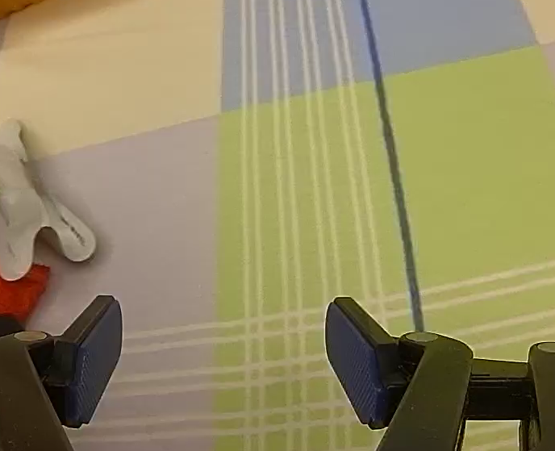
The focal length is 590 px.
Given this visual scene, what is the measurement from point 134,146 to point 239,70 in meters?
0.062

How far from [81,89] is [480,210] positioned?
0.209 m

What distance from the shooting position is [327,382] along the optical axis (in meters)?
0.207

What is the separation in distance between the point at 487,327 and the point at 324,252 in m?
0.067

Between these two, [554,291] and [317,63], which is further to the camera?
[317,63]

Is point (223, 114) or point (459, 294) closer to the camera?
point (459, 294)

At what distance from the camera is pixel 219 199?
0.822ft

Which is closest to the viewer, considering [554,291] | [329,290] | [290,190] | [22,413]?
[22,413]

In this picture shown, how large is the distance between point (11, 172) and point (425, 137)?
0.184 meters

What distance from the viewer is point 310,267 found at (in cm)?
22.7

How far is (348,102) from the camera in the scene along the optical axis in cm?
25.6

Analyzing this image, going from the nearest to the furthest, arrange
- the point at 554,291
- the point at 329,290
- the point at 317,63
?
the point at 554,291
the point at 329,290
the point at 317,63

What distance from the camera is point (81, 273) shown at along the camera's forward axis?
0.251 metres

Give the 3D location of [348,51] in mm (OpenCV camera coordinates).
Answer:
(34, -79, 269)

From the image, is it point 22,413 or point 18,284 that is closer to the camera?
point 22,413

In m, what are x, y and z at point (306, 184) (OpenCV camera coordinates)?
(0.012, -0.016, 0.244)

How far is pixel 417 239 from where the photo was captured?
221 mm

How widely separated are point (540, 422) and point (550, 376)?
1.3 centimetres

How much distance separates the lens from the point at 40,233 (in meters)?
0.250

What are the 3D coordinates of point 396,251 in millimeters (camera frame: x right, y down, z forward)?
(44, 10, 221)

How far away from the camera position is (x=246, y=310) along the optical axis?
22.6cm

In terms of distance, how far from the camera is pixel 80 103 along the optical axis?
0.298 meters

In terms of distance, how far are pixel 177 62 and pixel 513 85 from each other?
0.534ft
